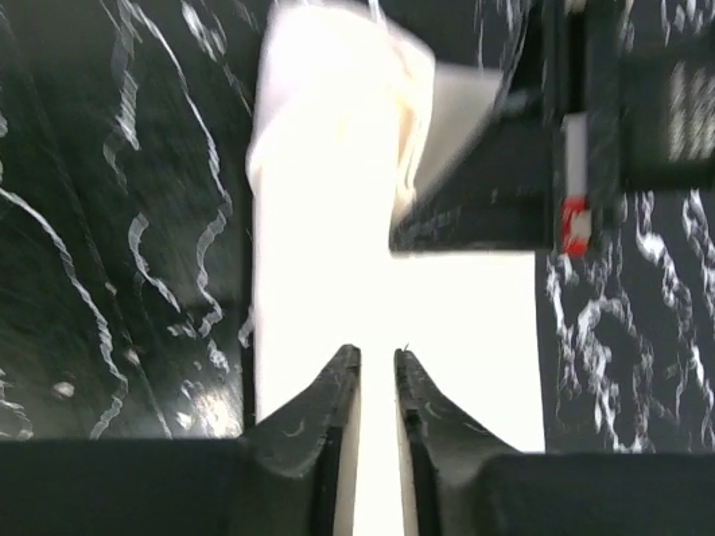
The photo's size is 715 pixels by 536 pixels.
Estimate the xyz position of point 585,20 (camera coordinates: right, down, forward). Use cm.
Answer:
(8.0, -8.7, 18.4)

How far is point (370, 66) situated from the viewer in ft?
0.791

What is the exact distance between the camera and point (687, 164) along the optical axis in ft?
0.593

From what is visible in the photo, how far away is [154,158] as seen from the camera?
0.227 metres

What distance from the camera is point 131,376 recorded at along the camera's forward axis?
0.222m

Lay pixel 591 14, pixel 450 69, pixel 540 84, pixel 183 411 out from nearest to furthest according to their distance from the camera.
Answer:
pixel 591 14 < pixel 540 84 < pixel 183 411 < pixel 450 69

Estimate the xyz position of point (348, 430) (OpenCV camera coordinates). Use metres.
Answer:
(-0.002, 0.031, 0.098)

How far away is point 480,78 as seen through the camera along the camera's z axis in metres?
0.297

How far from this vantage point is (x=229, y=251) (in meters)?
0.240

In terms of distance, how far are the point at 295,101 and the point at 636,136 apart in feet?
0.441

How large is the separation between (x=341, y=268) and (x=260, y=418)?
7.8 cm

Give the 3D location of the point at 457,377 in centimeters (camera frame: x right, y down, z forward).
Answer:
(5.5, 6.0, 28.4)

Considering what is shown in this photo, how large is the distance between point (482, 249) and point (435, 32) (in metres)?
0.133

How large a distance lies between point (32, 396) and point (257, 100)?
0.498 ft

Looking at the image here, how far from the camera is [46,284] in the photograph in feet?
0.688

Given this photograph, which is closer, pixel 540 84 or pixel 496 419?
pixel 540 84

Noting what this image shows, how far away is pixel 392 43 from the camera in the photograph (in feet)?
0.819

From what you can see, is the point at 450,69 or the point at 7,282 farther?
the point at 450,69

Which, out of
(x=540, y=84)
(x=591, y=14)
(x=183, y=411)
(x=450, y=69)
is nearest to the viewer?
(x=591, y=14)

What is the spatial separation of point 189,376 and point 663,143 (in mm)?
209

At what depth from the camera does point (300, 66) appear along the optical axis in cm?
22.9

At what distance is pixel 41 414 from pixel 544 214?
214mm
